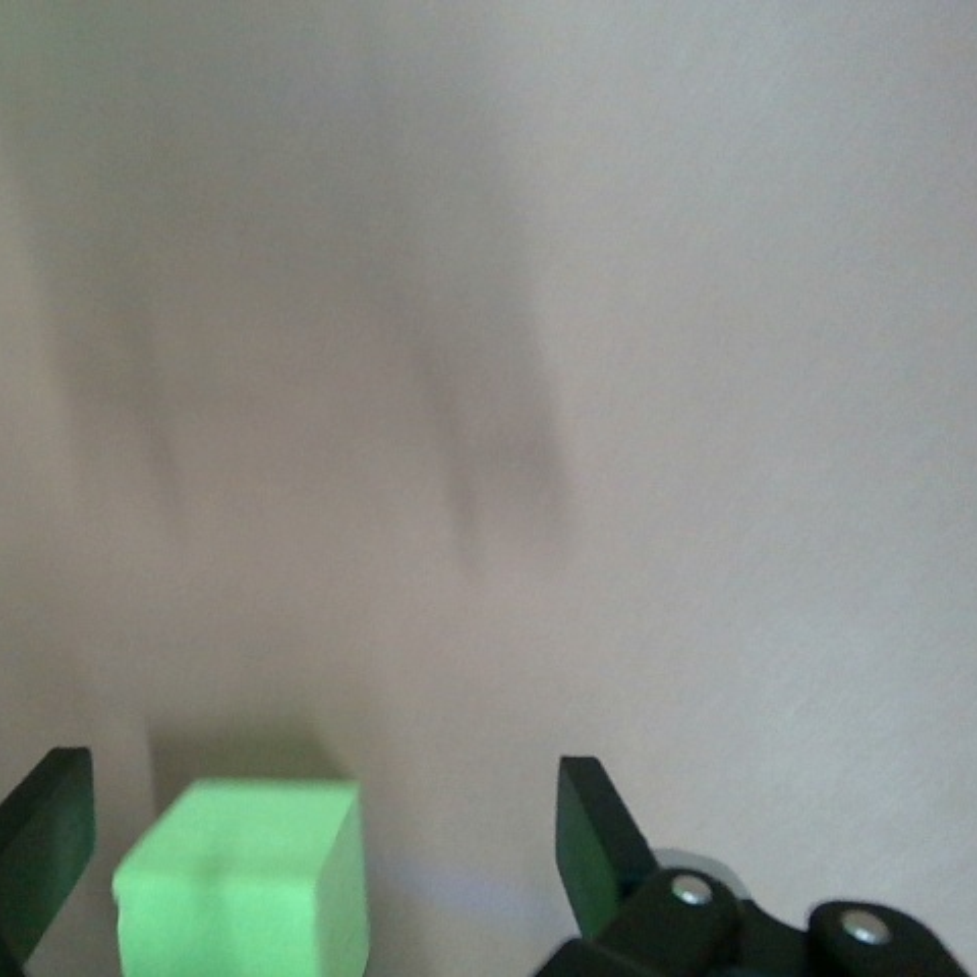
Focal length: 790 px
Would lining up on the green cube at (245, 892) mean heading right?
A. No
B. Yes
A.

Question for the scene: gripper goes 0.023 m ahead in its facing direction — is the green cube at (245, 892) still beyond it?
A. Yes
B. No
A.

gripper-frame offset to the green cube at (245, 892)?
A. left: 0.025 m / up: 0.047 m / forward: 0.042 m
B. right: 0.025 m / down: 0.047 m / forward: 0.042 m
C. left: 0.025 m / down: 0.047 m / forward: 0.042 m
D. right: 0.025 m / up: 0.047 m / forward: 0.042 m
C.

